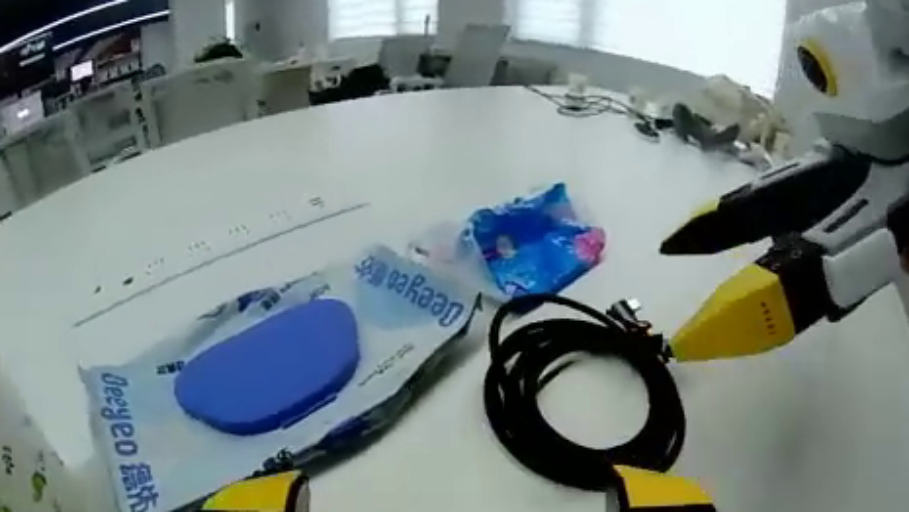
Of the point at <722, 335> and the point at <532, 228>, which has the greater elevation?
point at <722, 335>
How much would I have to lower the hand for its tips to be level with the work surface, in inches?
1.8
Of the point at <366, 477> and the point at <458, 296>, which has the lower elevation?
point at <366, 477>
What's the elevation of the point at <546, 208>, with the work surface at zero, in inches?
1.1
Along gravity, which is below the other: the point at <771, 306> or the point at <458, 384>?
point at <458, 384>
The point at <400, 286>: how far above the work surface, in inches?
0.8
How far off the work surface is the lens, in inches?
6.3
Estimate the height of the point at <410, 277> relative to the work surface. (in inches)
1.0
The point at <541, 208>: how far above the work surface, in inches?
1.2
